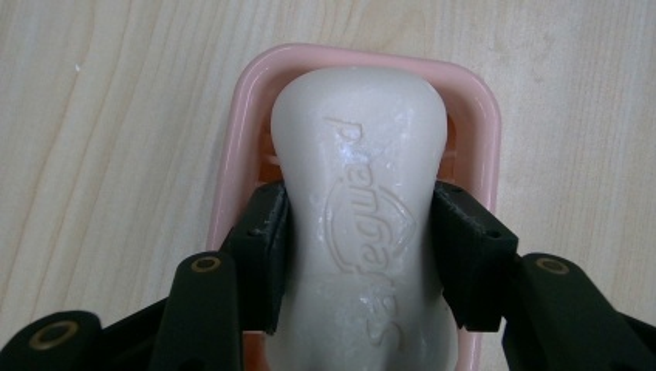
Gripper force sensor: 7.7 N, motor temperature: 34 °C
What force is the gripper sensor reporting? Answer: The gripper force sensor reports 7.7 N.
What depth would a depth sensor at the camera report for the white soap bar seen at (364, 192)? Answer: 3.0 in.
What distance is there between the white soap bar seen at (364, 192) and the pink soap dish seen at (232, 163)? Answer: 1.9 in.
Which of the point at (520, 316) and the pink soap dish seen at (232, 163) is the camera farther from? Answer: The pink soap dish seen at (232, 163).
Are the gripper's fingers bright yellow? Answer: No, they are black.
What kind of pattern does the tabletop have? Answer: The tabletop has a pale wood-grain pattern.
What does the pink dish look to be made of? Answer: Plastic.
